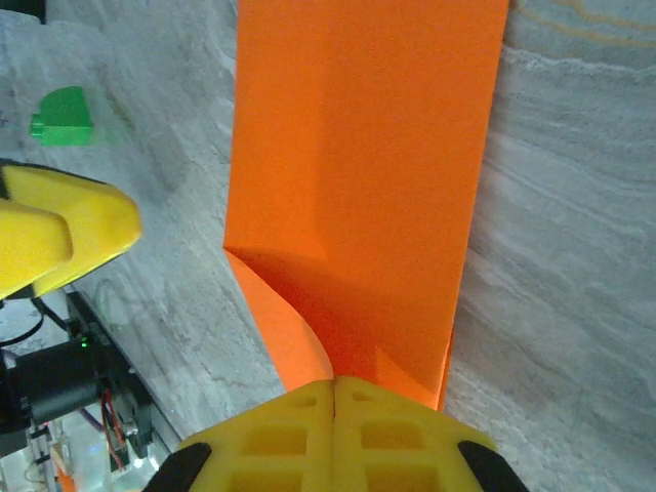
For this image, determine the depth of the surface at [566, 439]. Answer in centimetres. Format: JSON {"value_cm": 8.8}
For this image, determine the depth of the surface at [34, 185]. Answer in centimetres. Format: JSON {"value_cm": 16.7}
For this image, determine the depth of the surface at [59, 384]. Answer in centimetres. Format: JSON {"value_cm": 33.6}
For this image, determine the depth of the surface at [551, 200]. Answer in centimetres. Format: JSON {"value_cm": 8.1}
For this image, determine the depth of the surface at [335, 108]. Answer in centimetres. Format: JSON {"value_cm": 11.4}
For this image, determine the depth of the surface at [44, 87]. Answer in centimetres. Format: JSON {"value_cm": 36.5}
